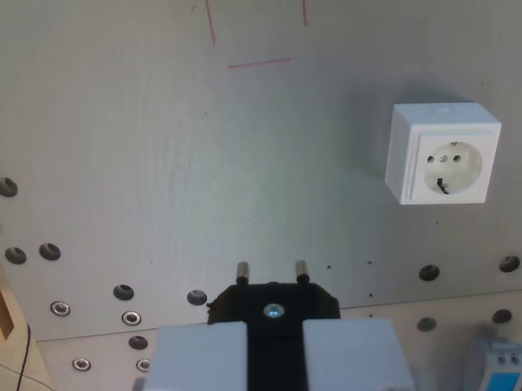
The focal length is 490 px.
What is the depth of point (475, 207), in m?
0.415
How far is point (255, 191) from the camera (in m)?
0.404
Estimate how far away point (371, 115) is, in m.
0.376
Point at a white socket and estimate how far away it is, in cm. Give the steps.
Location: (443, 142)
Edge pixels: (442, 103), (444, 202)
Size in pixels = sqrt((444 - 442)^2 + (202 - 103)^2) = 99 px
Real size: about 7.3 cm
Distance from the camera = focal length * real size / size in pixels = 490 * 7.3 / 99 = 36.1 cm
